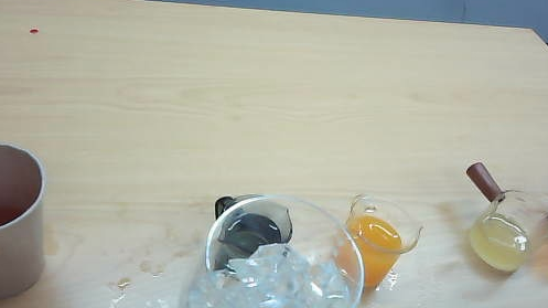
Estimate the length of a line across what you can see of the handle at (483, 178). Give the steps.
Physical size ≈ 4.1 cm
Endpoints: (472, 165), (497, 196)
Size in pixels = √((497 - 472)² + (196 - 165)²) = 40 px
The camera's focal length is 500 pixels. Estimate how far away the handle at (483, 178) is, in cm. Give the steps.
Depth = focal length × physical size / size in pixels = 500 × 4.1 / 40 = 51.2 cm
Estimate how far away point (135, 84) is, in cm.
55.4
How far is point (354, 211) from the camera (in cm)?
48.4
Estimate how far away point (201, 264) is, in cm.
41.3
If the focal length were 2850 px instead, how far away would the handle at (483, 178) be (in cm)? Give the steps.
Depth = focal length × physical size / size in pixels = 2850 × 4.1 / 40 = 292.1 cm
